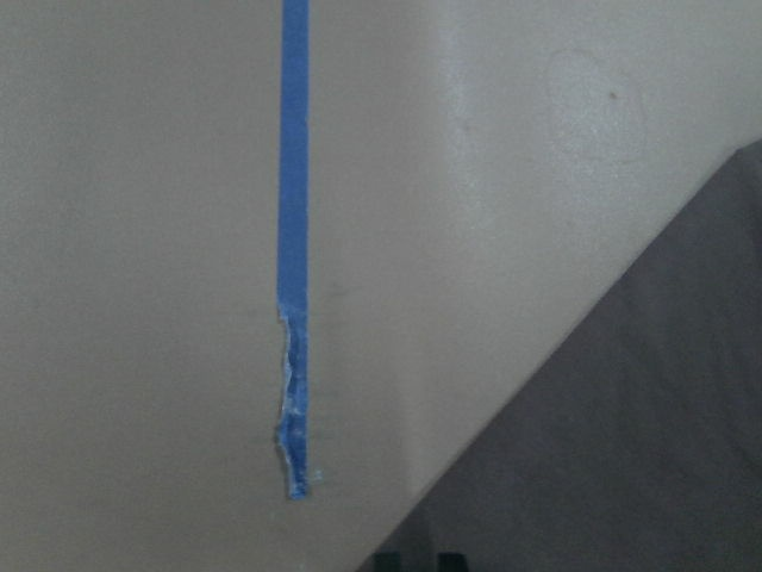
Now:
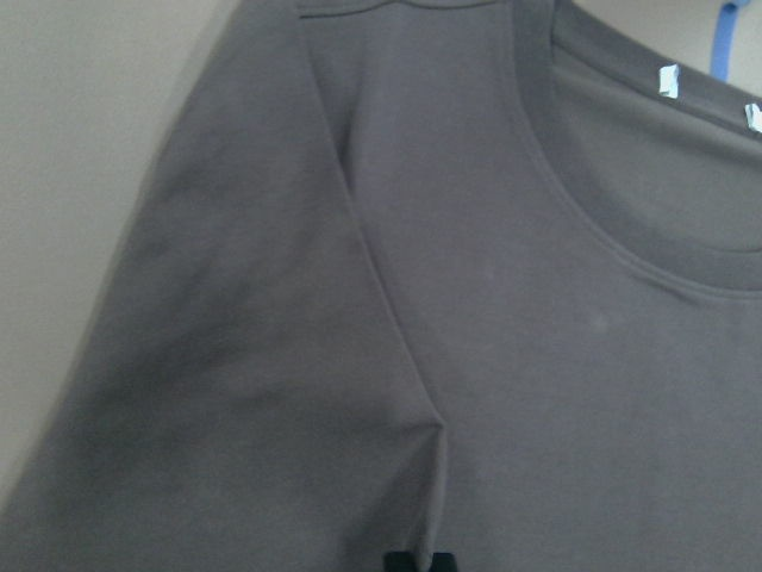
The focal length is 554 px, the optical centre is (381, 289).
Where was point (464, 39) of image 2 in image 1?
out of view
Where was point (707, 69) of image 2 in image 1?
out of view
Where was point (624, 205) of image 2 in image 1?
out of view
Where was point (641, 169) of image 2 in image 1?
out of view
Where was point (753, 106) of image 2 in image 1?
out of view
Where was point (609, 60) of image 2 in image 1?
out of view
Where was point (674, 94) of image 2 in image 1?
out of view
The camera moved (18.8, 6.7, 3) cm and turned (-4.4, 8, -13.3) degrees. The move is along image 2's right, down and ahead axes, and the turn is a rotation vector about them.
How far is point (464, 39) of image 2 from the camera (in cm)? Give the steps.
In image 1: out of view, so can't triangulate
Depth: about 22.4 cm
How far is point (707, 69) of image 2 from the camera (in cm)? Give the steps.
In image 1: out of view, so can't triangulate
Depth: about 25.7 cm
